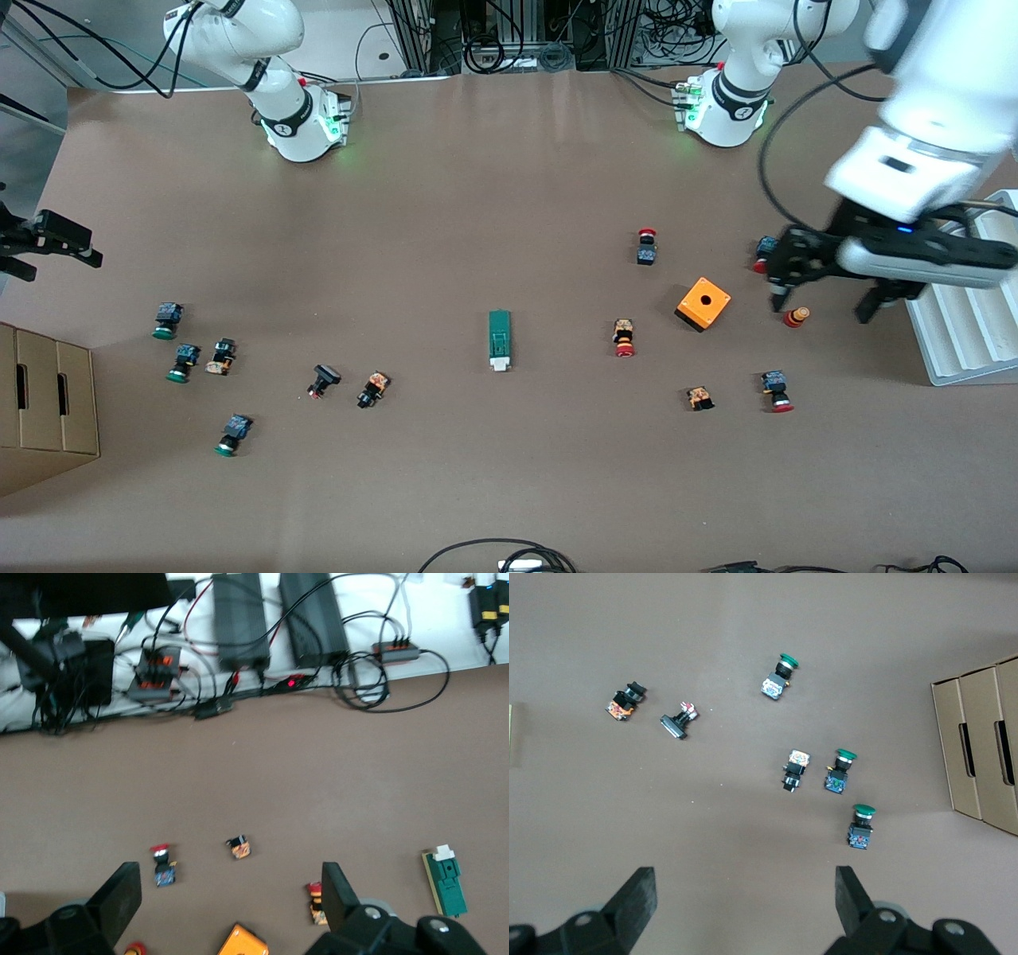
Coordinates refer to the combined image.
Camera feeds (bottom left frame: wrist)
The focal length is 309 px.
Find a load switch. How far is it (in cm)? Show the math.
Position in the image: (447, 883)
Edge pixels: (436, 848), (456, 916)
Apparent span = √((456 - 436)² + (916 - 848)²) = 71 px
Real span ≈ 13.5 cm
Distance from the camera = focal length · real span / apparent span = 309 · 13.5 / 71 = 58.8 cm
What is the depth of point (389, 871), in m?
0.635
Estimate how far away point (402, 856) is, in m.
0.643
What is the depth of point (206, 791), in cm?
66.5
